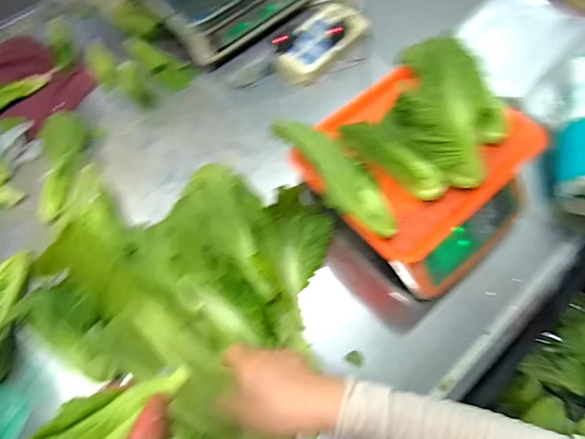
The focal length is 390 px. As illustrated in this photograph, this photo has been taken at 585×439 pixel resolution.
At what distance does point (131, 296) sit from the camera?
55.6 cm

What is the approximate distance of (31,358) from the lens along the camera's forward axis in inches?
22.24

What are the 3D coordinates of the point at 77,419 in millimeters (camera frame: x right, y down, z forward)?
(-157, 146, 292)

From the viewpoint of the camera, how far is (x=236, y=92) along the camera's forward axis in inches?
29.76

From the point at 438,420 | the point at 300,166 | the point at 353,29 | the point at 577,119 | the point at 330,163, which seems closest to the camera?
the point at 438,420

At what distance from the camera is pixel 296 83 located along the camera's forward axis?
755 mm

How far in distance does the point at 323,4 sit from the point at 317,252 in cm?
54.1

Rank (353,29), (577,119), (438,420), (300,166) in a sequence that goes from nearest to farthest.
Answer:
(438,420) → (300,166) → (577,119) → (353,29)

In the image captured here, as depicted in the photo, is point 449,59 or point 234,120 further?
point 234,120

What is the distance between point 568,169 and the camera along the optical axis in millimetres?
601

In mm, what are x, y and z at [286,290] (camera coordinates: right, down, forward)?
(-8, 102, 569)

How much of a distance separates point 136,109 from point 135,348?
436 millimetres

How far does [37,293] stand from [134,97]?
388mm

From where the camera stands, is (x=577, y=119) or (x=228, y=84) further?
(x=228, y=84)

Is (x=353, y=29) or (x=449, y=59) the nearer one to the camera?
(x=449, y=59)

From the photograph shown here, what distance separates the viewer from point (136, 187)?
2.201ft

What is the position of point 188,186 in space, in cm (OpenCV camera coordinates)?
(-16.4, -5.2, 62.3)

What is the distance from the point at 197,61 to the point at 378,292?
530mm

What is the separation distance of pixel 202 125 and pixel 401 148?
0.385 meters

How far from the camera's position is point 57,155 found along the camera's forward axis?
670mm

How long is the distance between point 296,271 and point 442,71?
0.343 m

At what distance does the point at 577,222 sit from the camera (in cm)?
62.1

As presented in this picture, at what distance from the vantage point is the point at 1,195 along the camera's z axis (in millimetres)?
671
